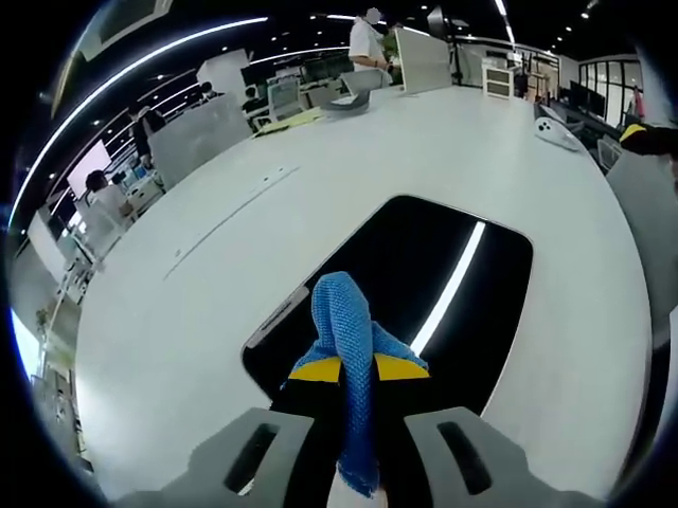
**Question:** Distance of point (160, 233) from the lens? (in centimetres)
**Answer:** 35.6 centimetres.

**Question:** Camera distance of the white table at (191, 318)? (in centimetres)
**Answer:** I'd estimate 18.4 centimetres.

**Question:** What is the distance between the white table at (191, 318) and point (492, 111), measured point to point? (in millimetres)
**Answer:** Around 920 millimetres.

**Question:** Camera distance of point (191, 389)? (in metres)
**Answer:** 0.130 metres.

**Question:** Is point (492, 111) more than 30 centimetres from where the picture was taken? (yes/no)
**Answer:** yes

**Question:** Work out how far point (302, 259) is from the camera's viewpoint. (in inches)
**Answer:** 8.1 inches, roughly.

